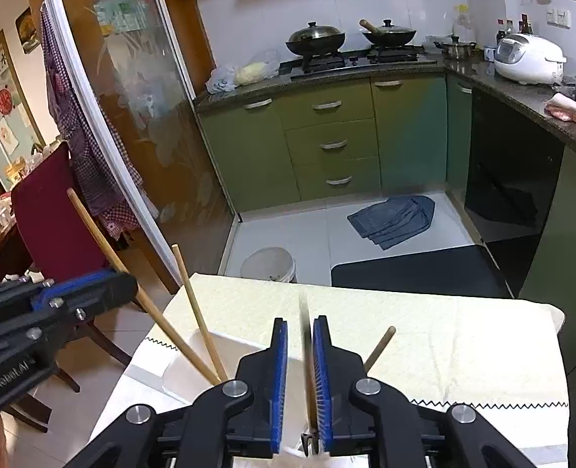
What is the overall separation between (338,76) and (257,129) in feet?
1.605

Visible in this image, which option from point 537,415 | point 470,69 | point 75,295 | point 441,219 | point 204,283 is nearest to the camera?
point 75,295

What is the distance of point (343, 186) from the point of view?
5.672 feet

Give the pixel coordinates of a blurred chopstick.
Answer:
[307, 365]

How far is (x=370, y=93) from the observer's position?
4.461ft

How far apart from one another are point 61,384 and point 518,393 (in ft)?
6.283

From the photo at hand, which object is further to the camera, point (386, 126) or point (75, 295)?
point (386, 126)

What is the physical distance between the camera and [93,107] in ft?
2.418

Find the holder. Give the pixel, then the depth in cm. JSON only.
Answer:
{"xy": [182, 369], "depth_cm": 22.3}

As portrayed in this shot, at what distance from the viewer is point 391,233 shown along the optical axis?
5.097ft

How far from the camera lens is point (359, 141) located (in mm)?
1532

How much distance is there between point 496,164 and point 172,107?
1.402m

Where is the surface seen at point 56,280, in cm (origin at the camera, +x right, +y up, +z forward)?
(-80.8, -14.5, 85.0)

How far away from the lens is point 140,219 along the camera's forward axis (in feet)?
3.219

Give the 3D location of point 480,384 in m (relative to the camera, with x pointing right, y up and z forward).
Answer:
(0.219, -0.168, 0.272)

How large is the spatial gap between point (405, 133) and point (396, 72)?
337 millimetres

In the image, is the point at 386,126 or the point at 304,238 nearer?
the point at 386,126

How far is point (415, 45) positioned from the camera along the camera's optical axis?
1.558 m

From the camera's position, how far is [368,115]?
1436 mm
